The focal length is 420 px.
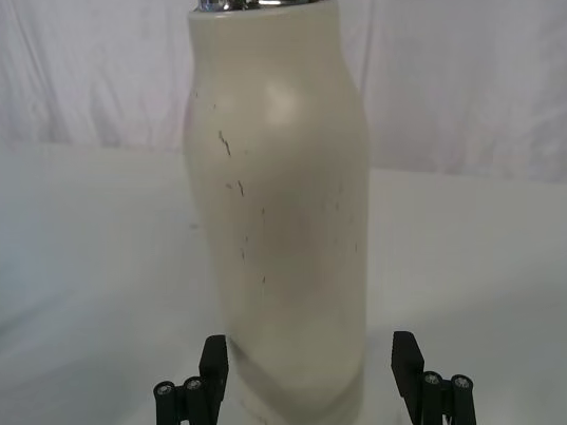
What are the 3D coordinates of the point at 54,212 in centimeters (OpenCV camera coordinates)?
(-25.3, 0.0, 46.2)

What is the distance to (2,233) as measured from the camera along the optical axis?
17.00 inches

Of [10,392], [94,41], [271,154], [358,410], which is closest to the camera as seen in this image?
[271,154]

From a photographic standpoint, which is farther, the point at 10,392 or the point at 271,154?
the point at 10,392

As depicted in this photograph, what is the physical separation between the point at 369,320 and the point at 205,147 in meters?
0.202

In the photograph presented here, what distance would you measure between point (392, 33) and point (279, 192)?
0.408 m

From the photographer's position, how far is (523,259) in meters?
0.324

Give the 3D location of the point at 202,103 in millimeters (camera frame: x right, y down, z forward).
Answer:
(-25, -33, 127)

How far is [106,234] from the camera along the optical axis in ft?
1.354

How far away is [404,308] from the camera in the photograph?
29.1cm

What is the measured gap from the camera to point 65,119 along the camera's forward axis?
2.325ft

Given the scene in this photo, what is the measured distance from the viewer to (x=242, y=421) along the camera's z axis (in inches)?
8.96

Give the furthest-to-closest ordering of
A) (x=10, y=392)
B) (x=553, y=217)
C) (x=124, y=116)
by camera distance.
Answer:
1. (x=124, y=116)
2. (x=553, y=217)
3. (x=10, y=392)

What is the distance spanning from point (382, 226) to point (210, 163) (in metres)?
0.282

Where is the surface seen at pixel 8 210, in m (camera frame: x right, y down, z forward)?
(-0.312, -0.002, 0.476)

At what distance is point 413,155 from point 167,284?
0.343m

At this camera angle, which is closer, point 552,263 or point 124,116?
point 552,263

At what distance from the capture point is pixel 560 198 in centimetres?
40.0

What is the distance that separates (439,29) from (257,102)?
0.406m

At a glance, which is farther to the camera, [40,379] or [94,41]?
[94,41]

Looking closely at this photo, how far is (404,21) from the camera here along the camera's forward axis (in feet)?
1.478

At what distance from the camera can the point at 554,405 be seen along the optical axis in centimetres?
21.8

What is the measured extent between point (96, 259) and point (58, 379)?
13.2cm
